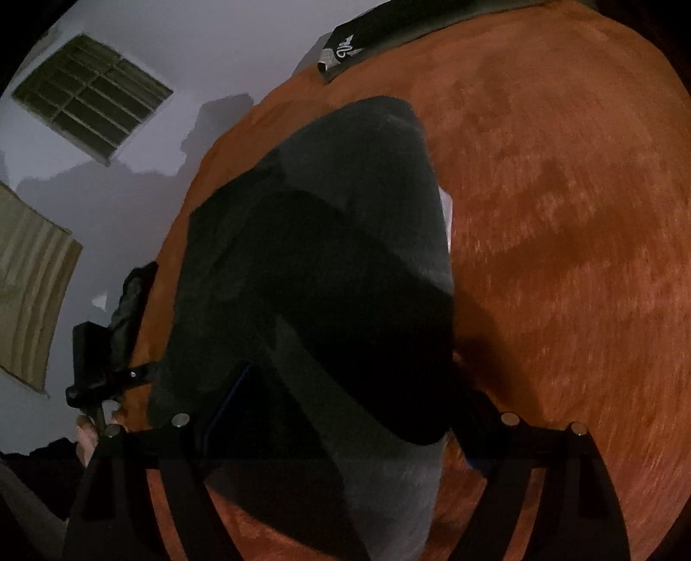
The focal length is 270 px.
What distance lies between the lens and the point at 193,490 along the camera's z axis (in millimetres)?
44

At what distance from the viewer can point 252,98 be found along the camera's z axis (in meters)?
0.930

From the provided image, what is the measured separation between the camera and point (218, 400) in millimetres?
83

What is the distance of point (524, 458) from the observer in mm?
48

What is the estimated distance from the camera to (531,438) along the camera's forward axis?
5.5cm
